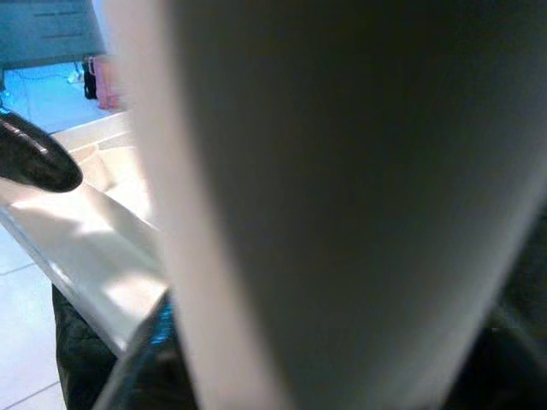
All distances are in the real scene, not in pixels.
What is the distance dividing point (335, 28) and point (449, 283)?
0.157 ft

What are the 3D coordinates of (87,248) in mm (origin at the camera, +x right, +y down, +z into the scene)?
(-116, 30, 213)

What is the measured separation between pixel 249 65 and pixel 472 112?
3.2cm

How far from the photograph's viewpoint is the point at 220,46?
0.143 feet

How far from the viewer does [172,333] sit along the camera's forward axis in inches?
2.48

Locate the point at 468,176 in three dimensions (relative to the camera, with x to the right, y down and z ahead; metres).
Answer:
(0.031, -0.004, 0.056)

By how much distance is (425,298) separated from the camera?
0.06 metres

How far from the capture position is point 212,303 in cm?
6.1

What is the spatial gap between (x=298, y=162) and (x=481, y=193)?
0.120ft

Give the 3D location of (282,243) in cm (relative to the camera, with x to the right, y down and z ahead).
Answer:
(0.1, 0.6, 5.0)

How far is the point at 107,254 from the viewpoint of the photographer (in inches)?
8.36

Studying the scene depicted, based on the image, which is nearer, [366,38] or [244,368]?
[366,38]

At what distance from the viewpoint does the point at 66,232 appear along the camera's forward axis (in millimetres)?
222

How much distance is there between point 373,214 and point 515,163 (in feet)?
0.12

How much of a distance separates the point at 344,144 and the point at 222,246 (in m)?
0.03

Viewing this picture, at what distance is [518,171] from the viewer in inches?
2.62

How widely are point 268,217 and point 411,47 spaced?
0.03m

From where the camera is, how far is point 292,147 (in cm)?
4.5

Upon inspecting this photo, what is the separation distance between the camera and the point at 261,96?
4.4 cm
